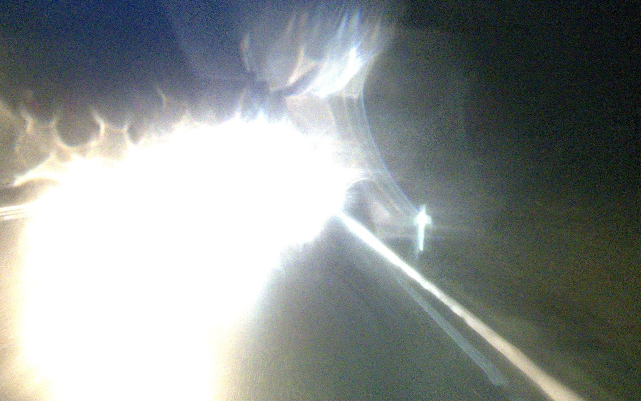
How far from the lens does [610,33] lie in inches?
858

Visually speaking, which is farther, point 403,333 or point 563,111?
point 563,111

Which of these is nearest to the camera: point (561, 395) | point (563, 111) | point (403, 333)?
point (561, 395)

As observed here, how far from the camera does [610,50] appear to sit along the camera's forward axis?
23.1 m

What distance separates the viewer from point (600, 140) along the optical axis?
22.0 meters

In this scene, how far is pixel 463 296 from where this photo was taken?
14.6 m

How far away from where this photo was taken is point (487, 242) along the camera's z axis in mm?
24621

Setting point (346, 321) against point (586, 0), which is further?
point (586, 0)

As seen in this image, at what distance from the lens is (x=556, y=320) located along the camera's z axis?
11951 mm

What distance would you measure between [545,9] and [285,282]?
1527 cm

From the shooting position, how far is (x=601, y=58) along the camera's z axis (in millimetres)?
23421

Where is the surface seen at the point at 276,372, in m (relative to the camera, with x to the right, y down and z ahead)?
(-0.33, 1.38, 9.02)

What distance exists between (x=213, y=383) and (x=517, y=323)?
3.82m

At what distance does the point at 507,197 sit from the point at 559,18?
17.6 feet

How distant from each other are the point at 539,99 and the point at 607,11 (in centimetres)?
901

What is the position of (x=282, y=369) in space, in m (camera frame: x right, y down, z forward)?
(-0.29, 1.38, 9.21)

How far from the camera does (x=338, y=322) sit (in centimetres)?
1217

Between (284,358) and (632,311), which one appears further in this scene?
(632,311)

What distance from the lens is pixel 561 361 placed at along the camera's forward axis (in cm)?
914

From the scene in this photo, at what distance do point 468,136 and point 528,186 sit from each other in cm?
1670

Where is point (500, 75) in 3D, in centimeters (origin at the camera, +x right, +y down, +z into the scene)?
(648, -428, 4075)

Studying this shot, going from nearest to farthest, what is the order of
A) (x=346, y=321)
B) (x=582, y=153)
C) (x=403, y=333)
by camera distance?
(x=403, y=333)
(x=346, y=321)
(x=582, y=153)

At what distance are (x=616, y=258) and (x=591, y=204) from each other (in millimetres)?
7170
